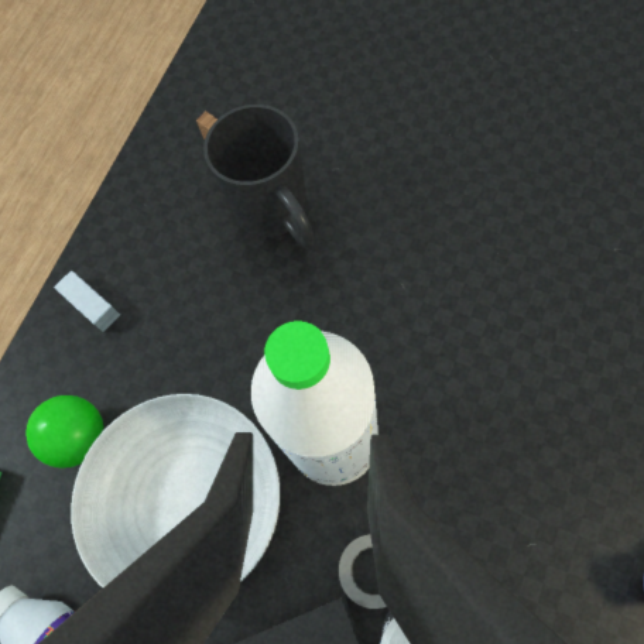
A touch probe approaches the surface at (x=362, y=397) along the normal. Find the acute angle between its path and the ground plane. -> About 27 deg
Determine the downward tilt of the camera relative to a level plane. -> About 68 deg
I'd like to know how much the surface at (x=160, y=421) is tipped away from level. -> About 48 deg
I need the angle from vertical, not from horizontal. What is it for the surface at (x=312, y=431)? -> About 27 deg
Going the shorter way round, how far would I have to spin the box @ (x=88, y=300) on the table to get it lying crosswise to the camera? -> About 41 deg
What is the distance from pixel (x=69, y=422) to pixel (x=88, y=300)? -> About 117 mm
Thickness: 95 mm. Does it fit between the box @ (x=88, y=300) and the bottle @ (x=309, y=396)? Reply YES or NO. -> YES
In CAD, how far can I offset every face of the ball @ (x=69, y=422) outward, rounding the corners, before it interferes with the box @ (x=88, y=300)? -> About 64 mm
